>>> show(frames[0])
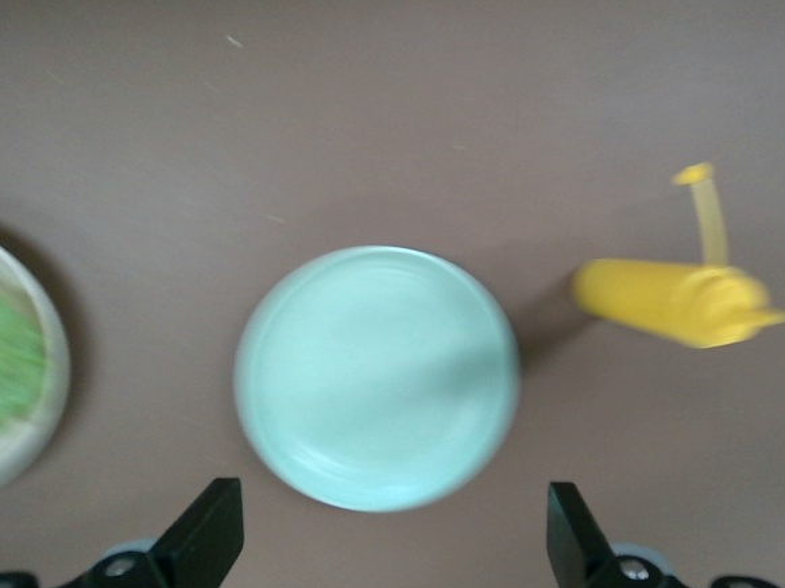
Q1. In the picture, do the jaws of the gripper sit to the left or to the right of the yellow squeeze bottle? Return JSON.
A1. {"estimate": "left"}

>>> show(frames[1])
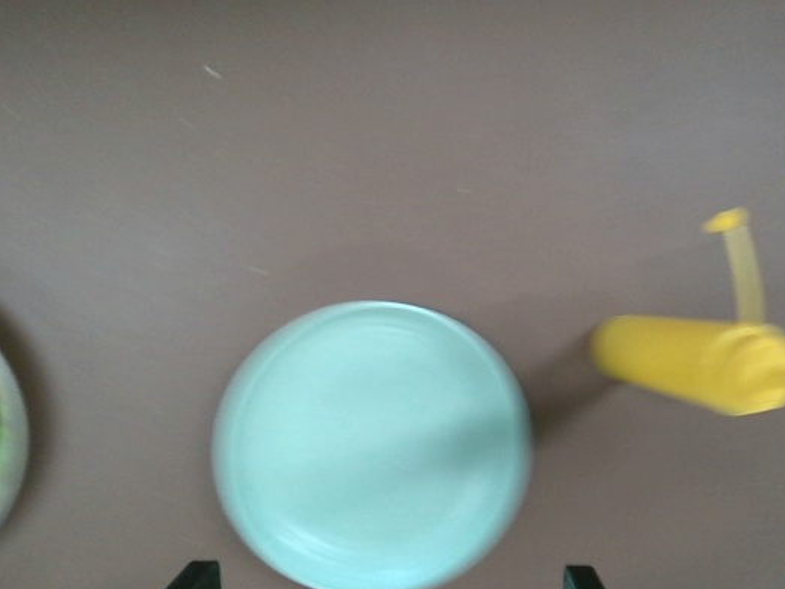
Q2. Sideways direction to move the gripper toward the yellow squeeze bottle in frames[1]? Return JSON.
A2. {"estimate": "right"}

